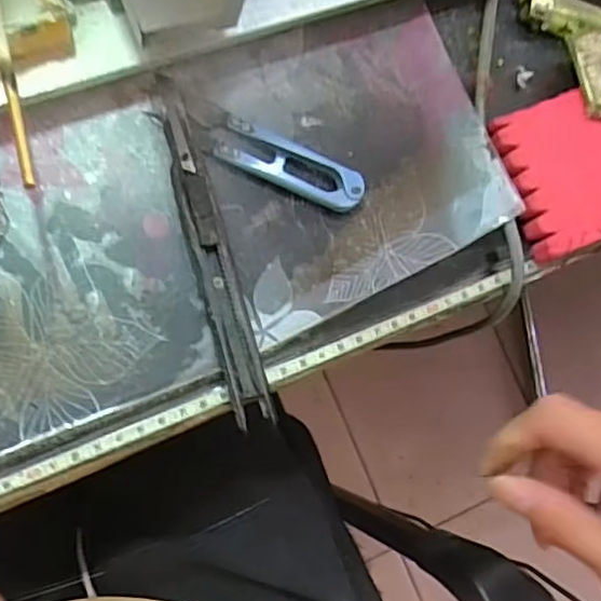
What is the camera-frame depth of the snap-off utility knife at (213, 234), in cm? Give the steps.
Edges: (166, 76), (265, 420)
Real size parallel to the image plane ≈ 15.9 cm
Size in pixels = √((265 − 166)² + (420 − 76)²) = 358 px
Focal length ≈ 640 px
Depth = focal length × real size / size in pixels = 640 × 15.9 / 358 = 28.4 cm
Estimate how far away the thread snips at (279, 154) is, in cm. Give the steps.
Edges: (193, 117), (365, 194)
Real size parallel to the image plane ≈ 8.6 cm
Size in pixels = √((365 − 193)² + (194 − 117)²) = 188 px
Depth = focal length × real size / size in pixels = 640 × 8.6 / 188 = 29.3 cm
